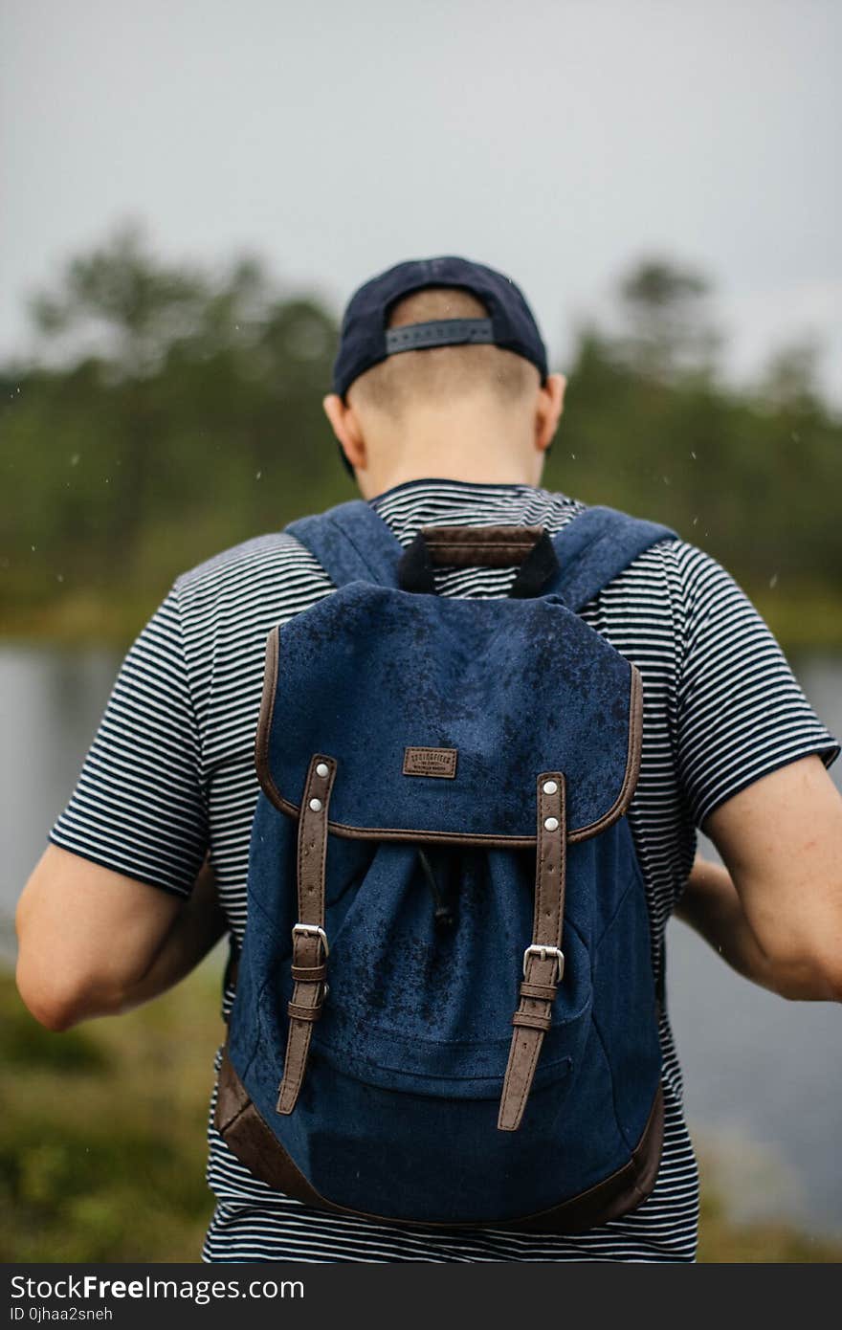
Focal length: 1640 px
Operator: In this picture, how far from the camera is the blue canvas backpack in metres? Just the number.
Robot: 1.14
Operator: Please, the length of the blue canvas backpack in metres? Just the number.
Robot: 0.49
Operator: Ignore everything else; how wide is the striped t-shirt in metres? Just the number.
Robot: 0.52
Operator: the blue canvas backpack, width
Report lengths in metres. Just the number.
Robot: 0.28
Operator: Could you estimate how far the navy baseball cap is from the camera in metres? Just the number.
Robot: 1.38
Operator: need distance the striped t-shirt at (x=210, y=798) to the blue canvas backpack at (x=450, y=889)
Report lengths in metres. Just the number.
Robot: 0.23
